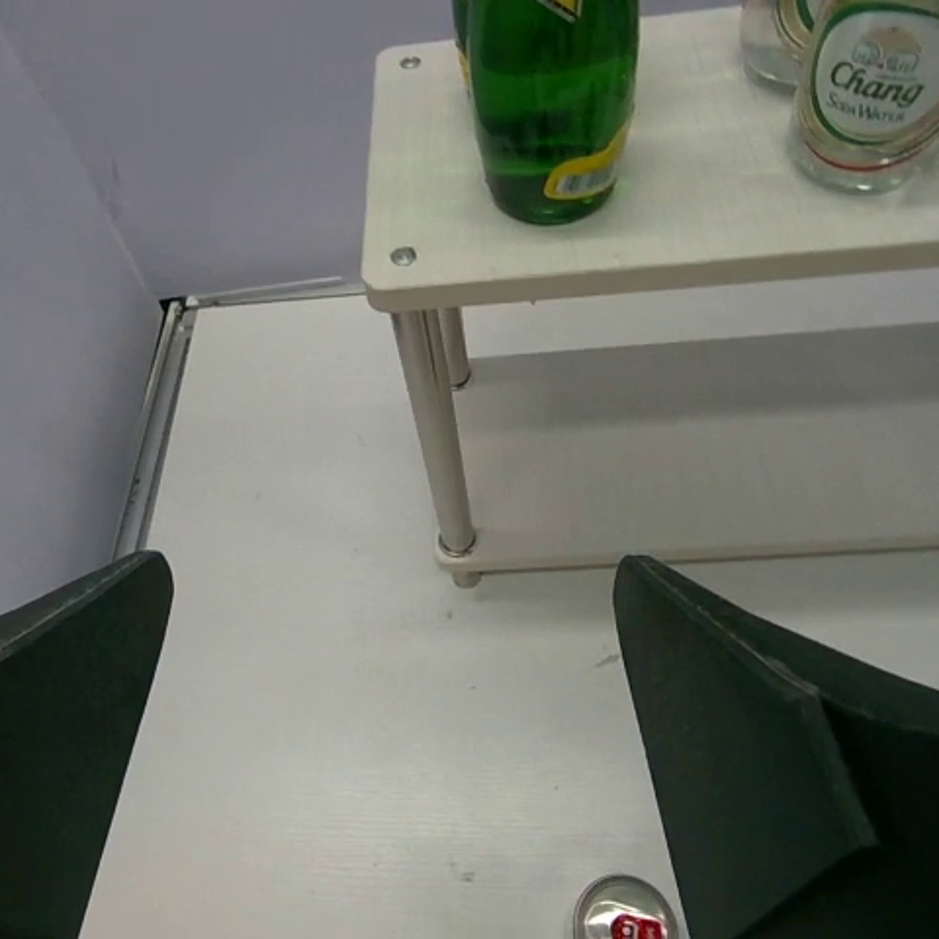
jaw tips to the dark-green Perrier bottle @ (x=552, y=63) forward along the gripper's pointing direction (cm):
21.6
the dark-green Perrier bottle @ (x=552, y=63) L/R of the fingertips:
right
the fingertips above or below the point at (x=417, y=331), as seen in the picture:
below
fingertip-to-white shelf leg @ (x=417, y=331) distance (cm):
24.3
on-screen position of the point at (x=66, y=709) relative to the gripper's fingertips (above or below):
below
